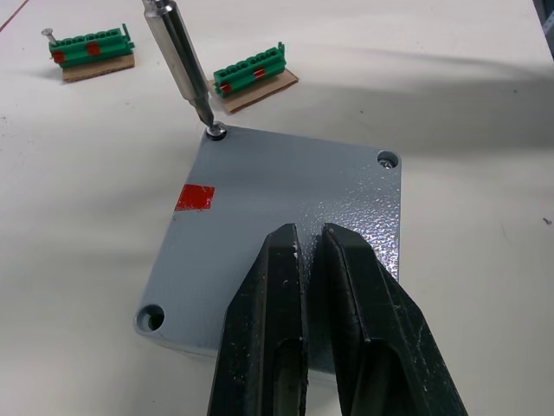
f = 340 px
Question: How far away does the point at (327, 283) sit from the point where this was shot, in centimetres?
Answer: about 9.0 cm

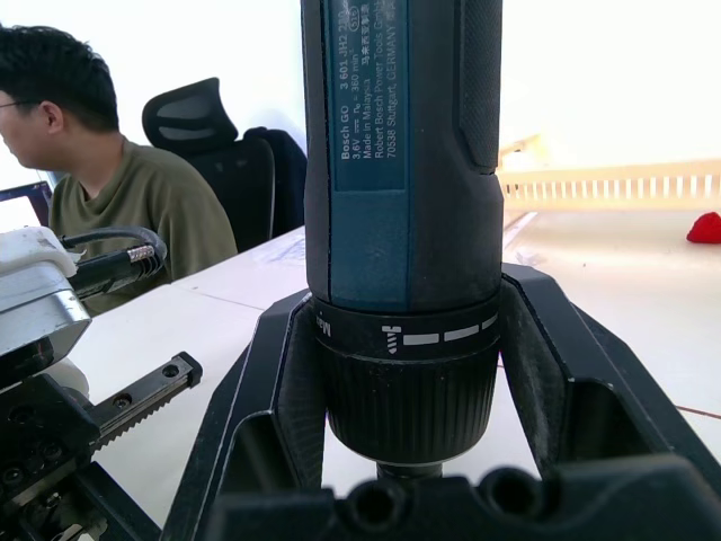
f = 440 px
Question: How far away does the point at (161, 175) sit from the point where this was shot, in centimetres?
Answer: about 90.9 cm

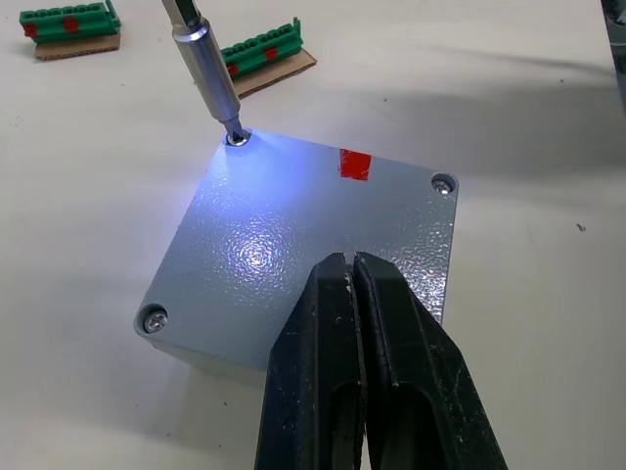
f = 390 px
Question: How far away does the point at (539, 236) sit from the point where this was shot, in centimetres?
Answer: about 15.7 cm

